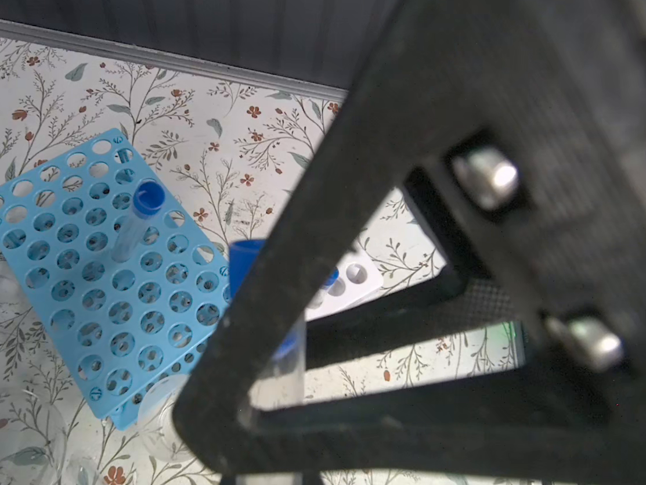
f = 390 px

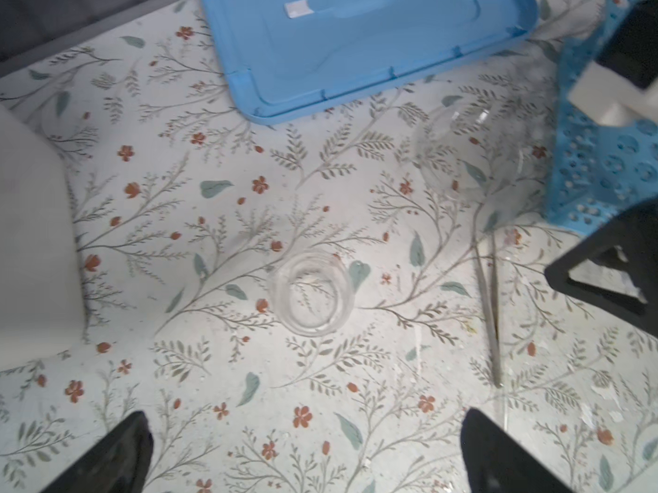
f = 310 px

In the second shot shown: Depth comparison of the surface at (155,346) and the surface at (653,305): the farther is the surface at (155,346).
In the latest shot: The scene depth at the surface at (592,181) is twenty-six centimetres.
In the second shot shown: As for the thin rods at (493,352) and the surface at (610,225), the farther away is the thin rods at (493,352).
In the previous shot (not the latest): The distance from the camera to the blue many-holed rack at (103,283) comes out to twenty-six centimetres.
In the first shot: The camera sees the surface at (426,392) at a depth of seven centimetres.
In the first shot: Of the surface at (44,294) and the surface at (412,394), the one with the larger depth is the surface at (44,294).
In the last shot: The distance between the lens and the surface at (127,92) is thirty-two centimetres.
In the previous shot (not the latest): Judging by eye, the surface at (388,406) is six centimetres from the camera.
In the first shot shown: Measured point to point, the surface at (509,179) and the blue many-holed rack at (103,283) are twenty-nine centimetres apart.
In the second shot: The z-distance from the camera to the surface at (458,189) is thirty-two centimetres.
